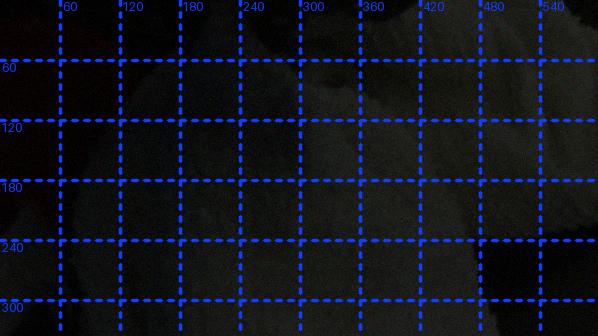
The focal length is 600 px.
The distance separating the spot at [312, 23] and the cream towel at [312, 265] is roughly 2.2 in.
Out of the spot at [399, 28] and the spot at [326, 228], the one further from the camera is the spot at [399, 28].
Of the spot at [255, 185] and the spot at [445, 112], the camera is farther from the spot at [445, 112].
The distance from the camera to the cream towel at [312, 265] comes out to 5.7 in.
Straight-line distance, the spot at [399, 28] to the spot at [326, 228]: 2.4 in.
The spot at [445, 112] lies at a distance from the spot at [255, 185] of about 2.7 in.
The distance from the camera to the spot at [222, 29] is 5.5 in.
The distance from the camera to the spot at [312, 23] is 5.3 in.
